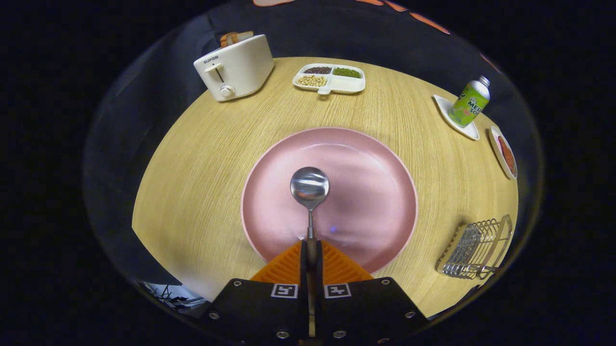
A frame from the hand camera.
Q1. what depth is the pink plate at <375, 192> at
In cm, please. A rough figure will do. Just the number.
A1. 18

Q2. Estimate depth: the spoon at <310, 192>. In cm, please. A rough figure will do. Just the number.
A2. 17

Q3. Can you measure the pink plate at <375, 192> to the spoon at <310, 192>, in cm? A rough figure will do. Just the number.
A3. 8

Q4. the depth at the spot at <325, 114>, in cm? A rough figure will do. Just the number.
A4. 25

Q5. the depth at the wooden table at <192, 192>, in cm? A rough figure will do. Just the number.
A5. 21

